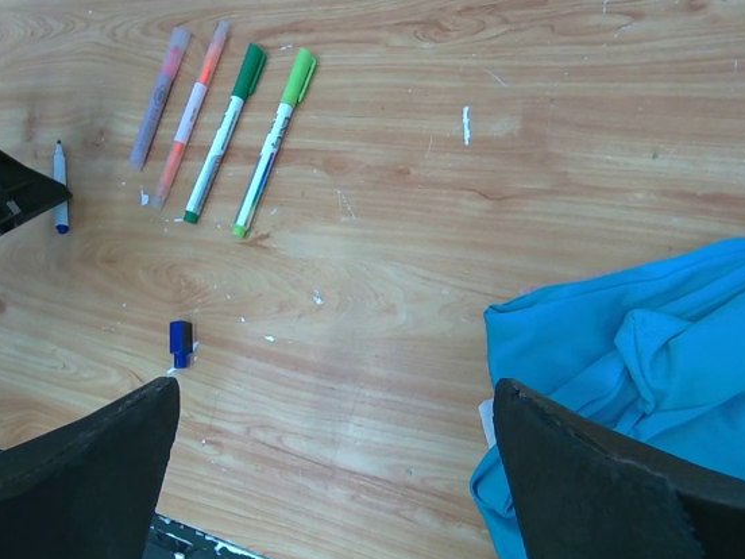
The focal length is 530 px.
the dark blue cap at (x=178, y=330) left or right of hand: Left
distance from fingertips to the orange pen: 0.332 metres
remaining stroke from the gripper tips to the teal cloth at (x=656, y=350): 0.061 metres
